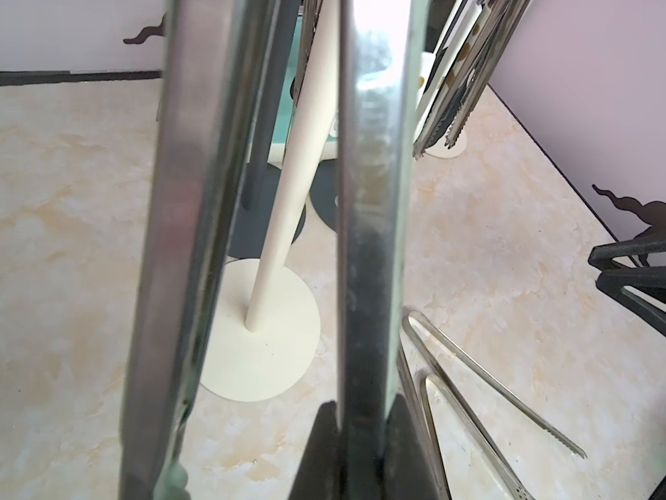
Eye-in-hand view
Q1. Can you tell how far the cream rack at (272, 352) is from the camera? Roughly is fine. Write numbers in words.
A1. Forty centimetres

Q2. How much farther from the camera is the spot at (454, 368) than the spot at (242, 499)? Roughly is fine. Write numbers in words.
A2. Eleven centimetres

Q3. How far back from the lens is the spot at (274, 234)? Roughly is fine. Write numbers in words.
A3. Twenty-six centimetres

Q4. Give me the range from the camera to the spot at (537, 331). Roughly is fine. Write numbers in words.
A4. Fifty-one centimetres

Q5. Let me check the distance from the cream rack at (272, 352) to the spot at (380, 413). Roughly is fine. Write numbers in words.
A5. Thirty-four centimetres

